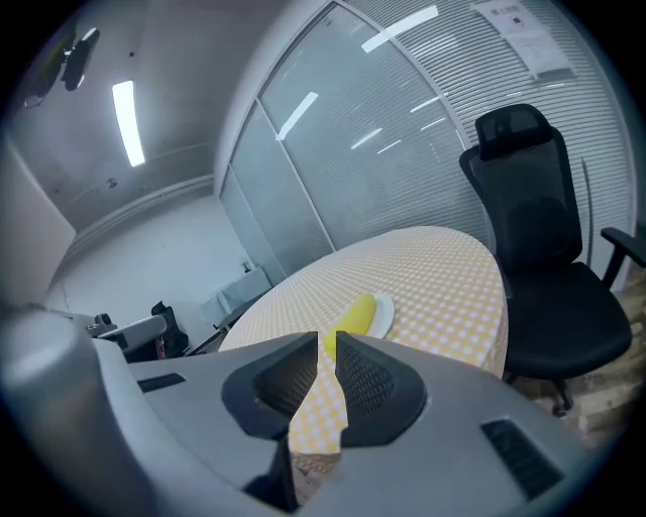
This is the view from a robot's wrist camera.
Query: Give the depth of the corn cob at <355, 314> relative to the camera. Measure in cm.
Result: 27 cm
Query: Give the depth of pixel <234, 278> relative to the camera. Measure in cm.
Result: 271 cm
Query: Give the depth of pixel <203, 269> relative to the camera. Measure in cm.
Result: 239 cm
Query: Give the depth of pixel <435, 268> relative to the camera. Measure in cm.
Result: 33 cm
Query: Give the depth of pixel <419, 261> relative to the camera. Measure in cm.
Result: 40 cm
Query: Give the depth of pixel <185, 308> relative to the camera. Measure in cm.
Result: 209 cm
